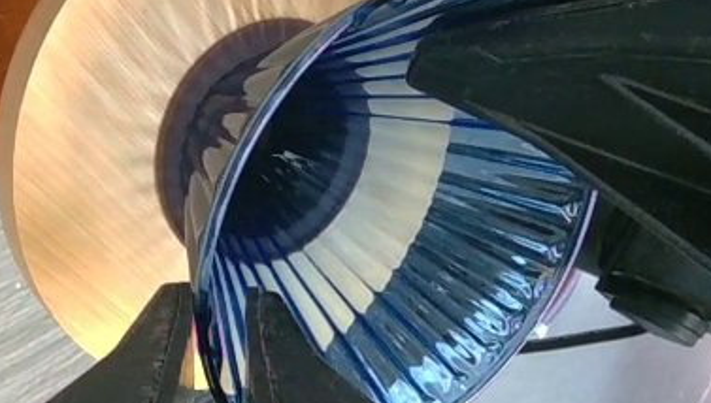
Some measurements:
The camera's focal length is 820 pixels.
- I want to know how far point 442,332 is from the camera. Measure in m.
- 0.191 metres
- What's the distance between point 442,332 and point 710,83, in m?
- 0.080 metres
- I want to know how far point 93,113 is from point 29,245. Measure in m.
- 0.029 metres
